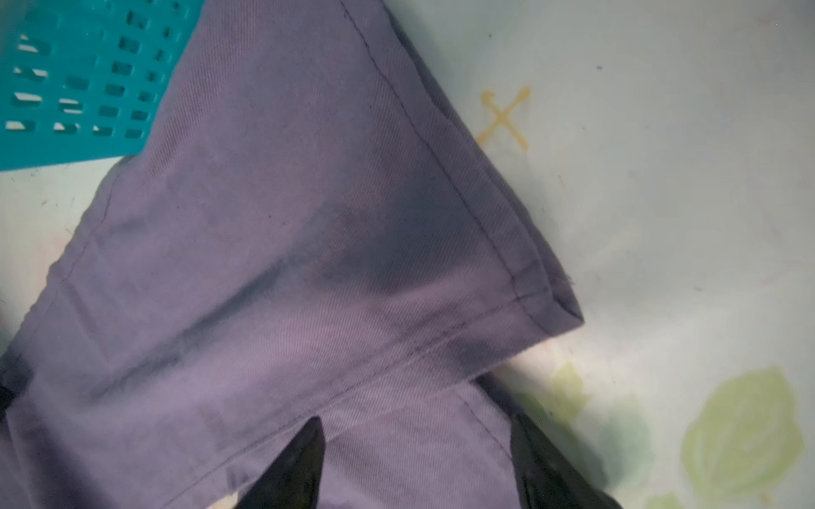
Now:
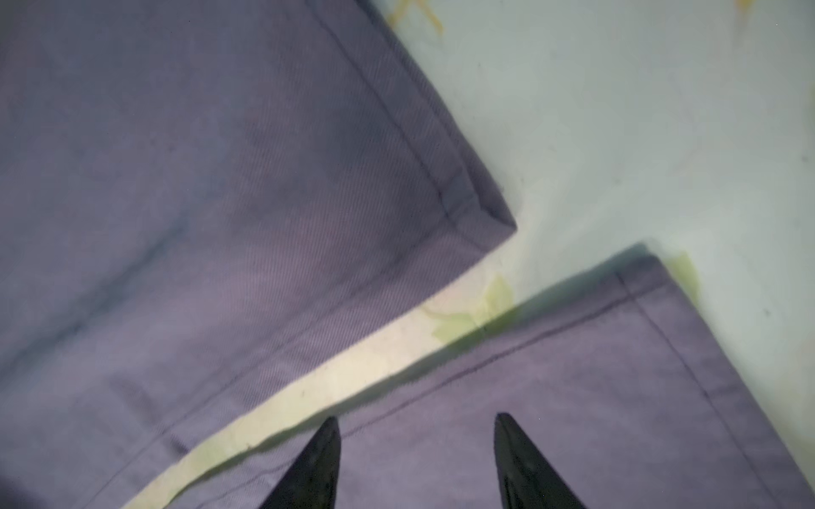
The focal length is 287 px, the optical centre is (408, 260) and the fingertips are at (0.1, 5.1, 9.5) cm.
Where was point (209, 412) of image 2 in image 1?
[263, 450]
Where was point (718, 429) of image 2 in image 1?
out of view
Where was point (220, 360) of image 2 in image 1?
[284, 399]
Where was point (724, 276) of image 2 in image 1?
out of view
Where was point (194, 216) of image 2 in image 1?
[282, 277]
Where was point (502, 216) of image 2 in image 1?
[570, 308]
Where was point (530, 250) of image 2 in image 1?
[602, 343]
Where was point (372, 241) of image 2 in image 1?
[437, 307]
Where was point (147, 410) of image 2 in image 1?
[220, 434]
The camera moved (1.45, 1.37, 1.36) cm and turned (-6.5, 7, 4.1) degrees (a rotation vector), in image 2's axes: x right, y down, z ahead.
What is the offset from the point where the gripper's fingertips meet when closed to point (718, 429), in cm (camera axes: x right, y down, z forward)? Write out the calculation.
Match in image 1: out of view, so can't triangulate
Depth by eye ≈ 11.7 cm
Right of the camera ≈ 12.7 cm
Down from the camera ≈ 6.5 cm
From the fingertips = (right, down, depth) − fingertips = (12.7, 6.5, 11.7) − (0.1, 5.1, 9.5) = (12.6, 1.4, 2.2) cm
Between the fingers? no
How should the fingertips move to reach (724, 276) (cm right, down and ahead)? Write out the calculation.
Match in image 1: out of view, so can't triangulate
Depth by eye ≈ 10.1 cm
Right of the camera = (x − centre x) × depth ÷ focal length = (724 − 408) × 10.1 ÷ 287 = 11.1 cm
Down from the camera = (y − centre y) × depth ÷ focal length = (276 − 260) × 10.1 ÷ 287 = 0.6 cm
From the fingertips = (right, down, depth) − fingertips = (11.1, 0.6, 10.1) − (0.1, 5.1, 9.5) = (11.0, -4.5, 0.6) cm
Between the fingers? no
